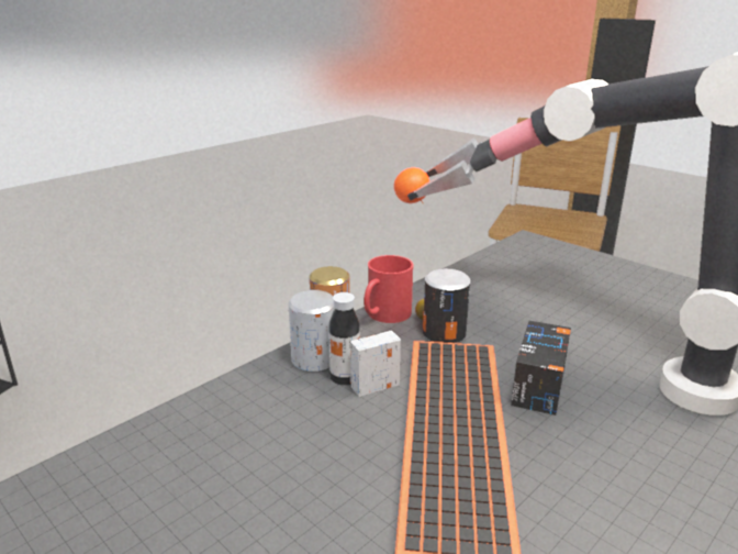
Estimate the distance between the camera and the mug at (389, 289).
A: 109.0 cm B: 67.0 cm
A
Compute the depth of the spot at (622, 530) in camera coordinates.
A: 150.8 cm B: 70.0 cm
B
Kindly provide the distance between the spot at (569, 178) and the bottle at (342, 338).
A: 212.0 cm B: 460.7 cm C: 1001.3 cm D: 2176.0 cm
A
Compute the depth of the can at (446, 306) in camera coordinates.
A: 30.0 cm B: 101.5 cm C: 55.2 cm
B
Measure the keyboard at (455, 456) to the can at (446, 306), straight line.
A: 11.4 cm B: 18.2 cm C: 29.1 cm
C
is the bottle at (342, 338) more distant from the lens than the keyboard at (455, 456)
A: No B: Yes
B
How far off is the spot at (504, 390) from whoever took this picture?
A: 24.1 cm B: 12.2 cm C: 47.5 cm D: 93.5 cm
D
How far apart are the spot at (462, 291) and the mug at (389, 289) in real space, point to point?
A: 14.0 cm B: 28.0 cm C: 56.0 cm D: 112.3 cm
A
